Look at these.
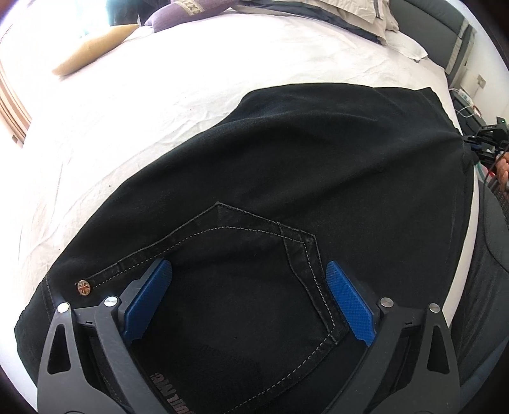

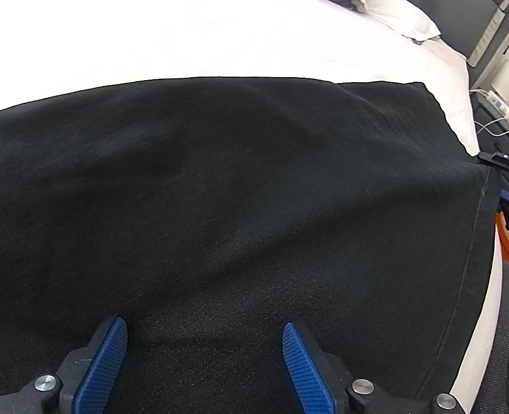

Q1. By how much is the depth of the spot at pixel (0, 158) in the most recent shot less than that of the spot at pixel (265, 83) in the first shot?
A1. 14.4 centimeters.

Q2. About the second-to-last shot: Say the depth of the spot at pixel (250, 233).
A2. 13.4 centimeters.

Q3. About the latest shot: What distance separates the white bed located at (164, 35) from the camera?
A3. 25.9 centimeters.

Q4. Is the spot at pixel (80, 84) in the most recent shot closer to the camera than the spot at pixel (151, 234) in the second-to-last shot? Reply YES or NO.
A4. NO.

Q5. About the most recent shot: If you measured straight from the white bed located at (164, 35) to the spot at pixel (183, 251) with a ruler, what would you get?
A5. 23.6 centimeters.

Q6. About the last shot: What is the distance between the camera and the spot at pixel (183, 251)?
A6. 12.8 centimeters.

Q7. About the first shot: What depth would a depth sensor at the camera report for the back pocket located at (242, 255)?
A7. 13.0 centimeters.

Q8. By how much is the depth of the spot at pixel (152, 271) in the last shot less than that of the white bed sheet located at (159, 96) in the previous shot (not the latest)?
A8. 12.9 centimeters.

